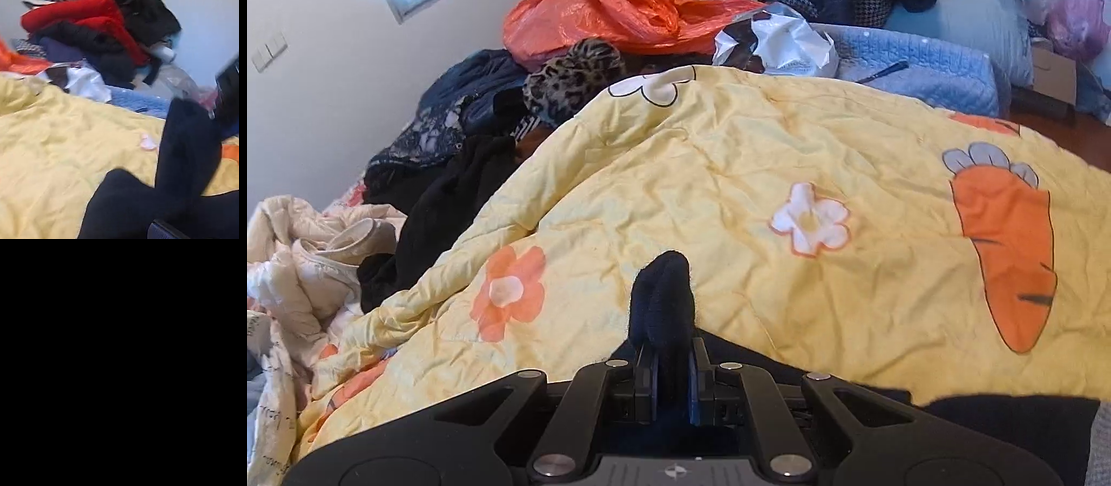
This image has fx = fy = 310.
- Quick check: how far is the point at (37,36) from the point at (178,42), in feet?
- about 3 ft
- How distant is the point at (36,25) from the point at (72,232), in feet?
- about 5 ft
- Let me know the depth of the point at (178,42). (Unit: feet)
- about 7 ft
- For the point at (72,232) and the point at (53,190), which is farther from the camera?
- the point at (53,190)
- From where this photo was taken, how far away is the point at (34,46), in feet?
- about 5 ft
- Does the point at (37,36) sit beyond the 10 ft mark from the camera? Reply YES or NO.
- NO
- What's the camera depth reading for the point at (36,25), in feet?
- about 5 ft
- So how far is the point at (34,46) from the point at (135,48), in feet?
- about 2 ft
